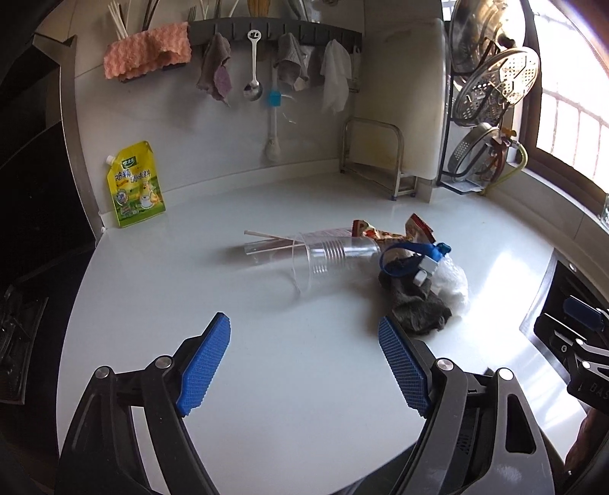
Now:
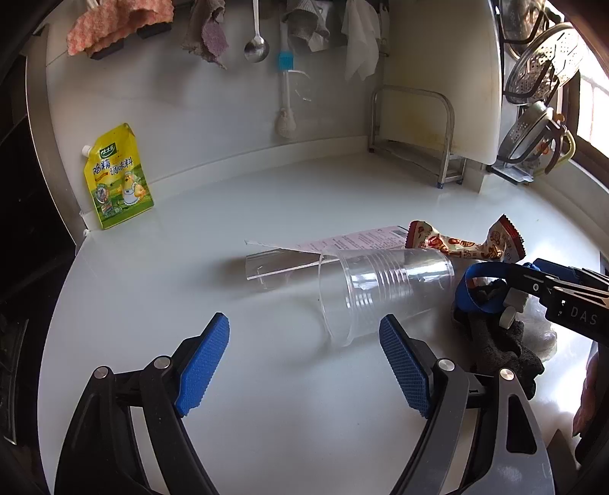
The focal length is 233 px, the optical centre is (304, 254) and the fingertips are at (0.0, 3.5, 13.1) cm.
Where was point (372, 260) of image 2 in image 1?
[328, 245]
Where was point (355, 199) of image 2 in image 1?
[323, 208]
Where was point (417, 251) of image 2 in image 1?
[358, 239]
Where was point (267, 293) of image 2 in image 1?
[258, 266]
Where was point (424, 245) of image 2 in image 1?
[362, 235]
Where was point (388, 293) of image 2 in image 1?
[339, 265]
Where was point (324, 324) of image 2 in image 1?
[296, 285]
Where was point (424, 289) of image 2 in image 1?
[363, 264]
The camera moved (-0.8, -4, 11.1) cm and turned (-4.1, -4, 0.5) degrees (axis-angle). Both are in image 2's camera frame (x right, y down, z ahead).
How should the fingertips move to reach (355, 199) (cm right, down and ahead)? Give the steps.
In image 1: (323, 208)
Lens distortion: too large to triangulate
Depth ≈ 32.6 cm
Right of the camera ≈ 7.4 cm
Down from the camera ≈ -8.0 cm
Offset = (right, down, depth) - fingertips = (7.4, -8.0, 32.6) - (0.0, 3.5, 13.1) = (7.4, -11.5, 19.5) cm
Between the fingers? no
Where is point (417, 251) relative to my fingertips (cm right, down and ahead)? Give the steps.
In image 1: (358, 239)
Lens distortion: too large to triangulate
Depth ≈ 16.3 cm
Right of the camera ≈ 8.6 cm
Down from the camera ≈ -0.3 cm
Offset = (right, down, depth) - fingertips = (8.6, -0.3, 16.3) - (0.0, 3.5, 13.1) = (8.6, -3.8, 3.2) cm
Between the fingers? no
